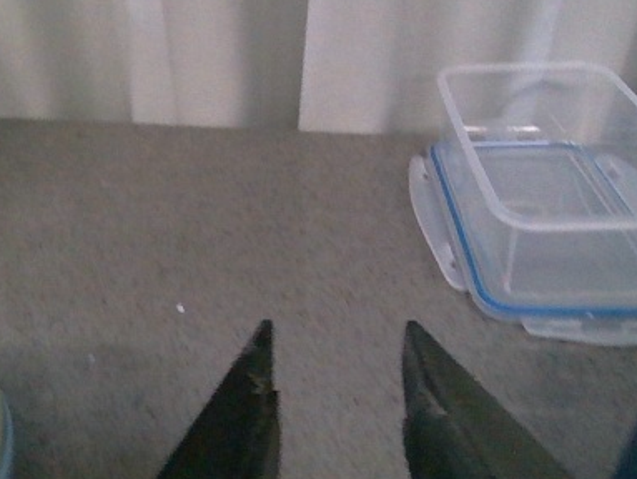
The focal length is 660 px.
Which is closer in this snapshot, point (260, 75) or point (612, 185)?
point (612, 185)

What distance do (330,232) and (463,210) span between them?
9.0 centimetres

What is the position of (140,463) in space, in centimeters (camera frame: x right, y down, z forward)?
(-8.2, 10.2, 30.6)

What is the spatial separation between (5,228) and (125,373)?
0.569 ft

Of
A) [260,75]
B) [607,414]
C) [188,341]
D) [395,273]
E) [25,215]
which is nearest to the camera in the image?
[607,414]

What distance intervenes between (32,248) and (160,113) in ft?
0.635

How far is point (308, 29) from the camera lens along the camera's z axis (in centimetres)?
51.5

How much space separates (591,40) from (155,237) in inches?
14.13

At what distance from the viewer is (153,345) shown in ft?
1.198

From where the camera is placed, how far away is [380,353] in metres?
0.368

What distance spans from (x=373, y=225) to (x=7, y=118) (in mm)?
359

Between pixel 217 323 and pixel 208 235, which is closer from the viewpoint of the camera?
pixel 217 323

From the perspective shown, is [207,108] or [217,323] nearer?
[217,323]

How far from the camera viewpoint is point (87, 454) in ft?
1.010

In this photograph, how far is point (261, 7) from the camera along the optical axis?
0.522 meters

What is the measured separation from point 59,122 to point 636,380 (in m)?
0.492

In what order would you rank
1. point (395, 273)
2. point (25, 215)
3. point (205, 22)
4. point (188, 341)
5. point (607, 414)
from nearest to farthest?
point (607, 414)
point (188, 341)
point (395, 273)
point (25, 215)
point (205, 22)

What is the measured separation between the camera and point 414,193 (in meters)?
0.473

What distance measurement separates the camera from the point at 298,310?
0.394m

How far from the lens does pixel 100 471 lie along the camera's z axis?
30.2 centimetres

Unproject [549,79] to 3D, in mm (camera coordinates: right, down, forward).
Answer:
(183, -128, 530)

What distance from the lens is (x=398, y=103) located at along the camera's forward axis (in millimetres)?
562

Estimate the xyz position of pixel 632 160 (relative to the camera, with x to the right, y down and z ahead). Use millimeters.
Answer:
(213, -54, 461)
